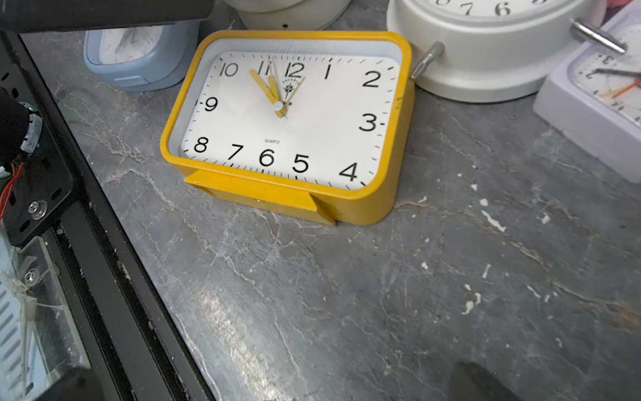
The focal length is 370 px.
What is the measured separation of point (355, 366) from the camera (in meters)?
0.204

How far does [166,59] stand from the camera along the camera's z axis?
10.57 inches

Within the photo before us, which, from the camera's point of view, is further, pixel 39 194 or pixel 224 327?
pixel 39 194

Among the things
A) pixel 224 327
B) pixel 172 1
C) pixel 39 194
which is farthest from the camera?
pixel 39 194

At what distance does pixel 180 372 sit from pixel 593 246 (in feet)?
0.745

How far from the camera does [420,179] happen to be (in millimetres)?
225

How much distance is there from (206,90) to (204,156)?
0.048m

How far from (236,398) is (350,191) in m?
0.125

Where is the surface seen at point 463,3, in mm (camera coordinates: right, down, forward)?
(75, -99, 204)

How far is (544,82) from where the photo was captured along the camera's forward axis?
0.209 meters

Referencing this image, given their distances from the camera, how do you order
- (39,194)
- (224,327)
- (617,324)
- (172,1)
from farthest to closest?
(39,194) > (224,327) > (617,324) > (172,1)

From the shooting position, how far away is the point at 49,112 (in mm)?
325

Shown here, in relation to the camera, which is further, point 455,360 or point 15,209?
point 15,209

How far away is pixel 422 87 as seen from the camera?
23.7 cm

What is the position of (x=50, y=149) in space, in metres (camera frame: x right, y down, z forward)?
(-0.234, -0.041, 0.293)

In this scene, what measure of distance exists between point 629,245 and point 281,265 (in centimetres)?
17.0

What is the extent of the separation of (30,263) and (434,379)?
0.958 ft

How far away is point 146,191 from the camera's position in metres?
0.270

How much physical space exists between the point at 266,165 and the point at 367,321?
0.321ft

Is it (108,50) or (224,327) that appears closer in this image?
(224,327)

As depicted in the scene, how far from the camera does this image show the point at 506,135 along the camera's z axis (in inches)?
8.71

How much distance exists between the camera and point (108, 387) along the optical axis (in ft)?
0.743

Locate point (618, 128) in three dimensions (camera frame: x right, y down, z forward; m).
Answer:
(0.132, -0.031, 0.185)
